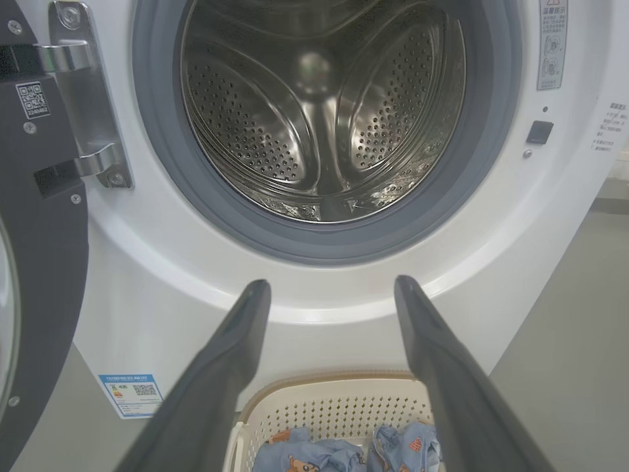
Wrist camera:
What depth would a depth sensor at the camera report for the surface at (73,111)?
25.3 cm
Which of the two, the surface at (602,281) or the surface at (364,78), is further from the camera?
the surface at (602,281)
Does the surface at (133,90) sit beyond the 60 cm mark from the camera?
no
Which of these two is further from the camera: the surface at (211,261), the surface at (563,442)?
the surface at (563,442)
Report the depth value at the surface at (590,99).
27.4 cm
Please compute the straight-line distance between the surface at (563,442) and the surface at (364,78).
68.9 cm
